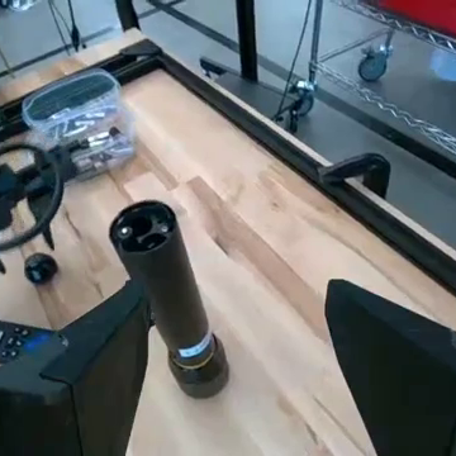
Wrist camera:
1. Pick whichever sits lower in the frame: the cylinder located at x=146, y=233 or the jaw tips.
The jaw tips.
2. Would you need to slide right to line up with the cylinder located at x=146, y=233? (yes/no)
No.
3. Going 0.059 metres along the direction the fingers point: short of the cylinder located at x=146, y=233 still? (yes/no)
Yes.
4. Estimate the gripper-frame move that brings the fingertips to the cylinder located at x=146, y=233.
Left by 0.041 metres / down by 0.023 metres / forward by 0.105 metres.
